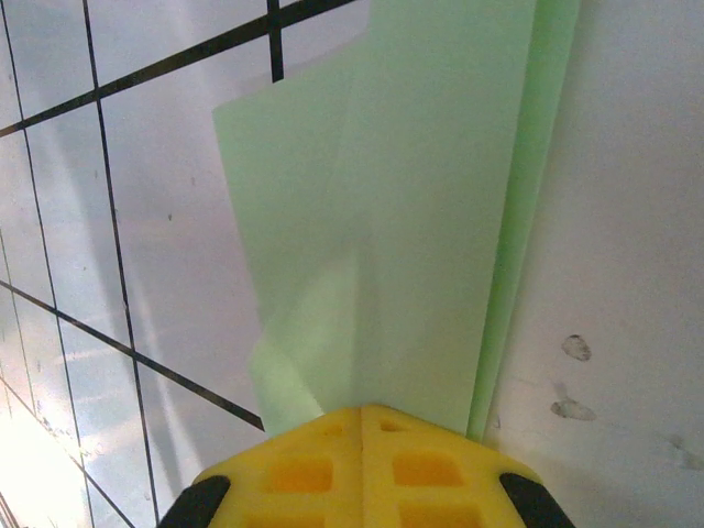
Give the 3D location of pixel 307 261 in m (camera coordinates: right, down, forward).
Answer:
(-0.010, -0.002, 0.097)

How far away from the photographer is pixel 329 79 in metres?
0.084

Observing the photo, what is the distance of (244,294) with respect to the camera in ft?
0.381

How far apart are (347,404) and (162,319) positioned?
0.284 ft

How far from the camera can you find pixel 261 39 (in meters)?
0.095

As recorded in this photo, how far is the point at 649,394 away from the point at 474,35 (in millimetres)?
57

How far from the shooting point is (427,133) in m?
0.073

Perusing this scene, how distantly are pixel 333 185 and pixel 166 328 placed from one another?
0.096 metres

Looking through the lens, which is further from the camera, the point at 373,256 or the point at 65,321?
the point at 65,321

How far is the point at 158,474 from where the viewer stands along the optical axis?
18.1cm

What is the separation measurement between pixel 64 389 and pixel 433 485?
0.265 metres

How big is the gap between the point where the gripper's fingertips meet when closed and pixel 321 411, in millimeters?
13

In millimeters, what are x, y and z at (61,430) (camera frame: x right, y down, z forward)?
(-190, 106, 281)

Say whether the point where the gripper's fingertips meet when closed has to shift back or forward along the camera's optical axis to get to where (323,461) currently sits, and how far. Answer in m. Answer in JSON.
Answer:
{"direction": "back", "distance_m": 0.023}

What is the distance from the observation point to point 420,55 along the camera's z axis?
7.1 cm

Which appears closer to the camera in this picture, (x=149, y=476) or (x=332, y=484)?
(x=332, y=484)

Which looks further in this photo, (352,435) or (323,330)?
(323,330)

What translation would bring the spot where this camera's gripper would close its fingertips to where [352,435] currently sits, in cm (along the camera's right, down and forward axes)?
(-0.2, -0.5, -1.7)

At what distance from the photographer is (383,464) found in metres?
0.066

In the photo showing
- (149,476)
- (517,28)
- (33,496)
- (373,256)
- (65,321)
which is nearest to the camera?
(517,28)

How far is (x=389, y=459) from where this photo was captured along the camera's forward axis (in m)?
0.068

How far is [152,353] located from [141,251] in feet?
0.129

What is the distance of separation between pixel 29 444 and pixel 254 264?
38.3 cm

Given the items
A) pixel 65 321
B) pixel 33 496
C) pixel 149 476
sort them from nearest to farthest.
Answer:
pixel 149 476 → pixel 65 321 → pixel 33 496

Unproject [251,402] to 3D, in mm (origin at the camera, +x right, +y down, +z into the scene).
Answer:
(-29, 38, 124)

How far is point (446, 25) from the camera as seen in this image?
67mm

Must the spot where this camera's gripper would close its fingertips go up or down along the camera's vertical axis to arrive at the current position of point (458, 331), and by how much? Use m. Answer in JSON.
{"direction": "up", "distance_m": 0.023}
